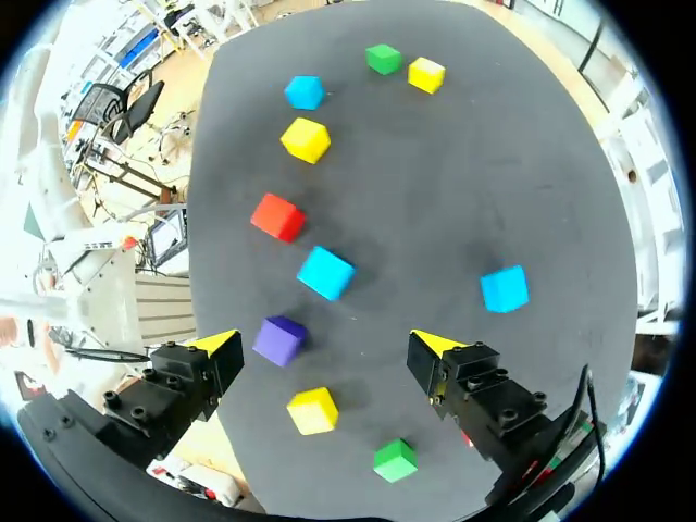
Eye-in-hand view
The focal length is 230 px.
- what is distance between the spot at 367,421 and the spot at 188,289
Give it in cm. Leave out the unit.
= 54.8
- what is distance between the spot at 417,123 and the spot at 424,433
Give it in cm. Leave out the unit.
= 31.3
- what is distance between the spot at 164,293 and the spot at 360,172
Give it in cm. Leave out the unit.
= 51.1
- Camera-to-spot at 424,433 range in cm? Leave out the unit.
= 15.7
